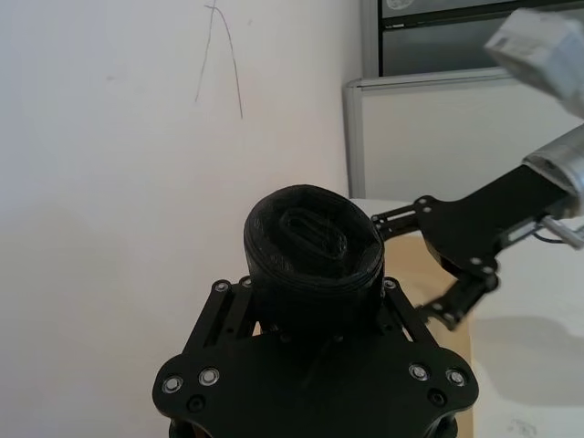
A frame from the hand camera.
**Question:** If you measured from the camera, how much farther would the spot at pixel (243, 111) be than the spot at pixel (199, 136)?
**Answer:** 6.6 cm

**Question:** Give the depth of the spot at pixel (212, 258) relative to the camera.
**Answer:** 36.5 cm

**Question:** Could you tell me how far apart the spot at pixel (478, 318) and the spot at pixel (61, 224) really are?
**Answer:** 50.3 cm

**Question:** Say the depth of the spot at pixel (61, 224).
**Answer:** 20.8 cm

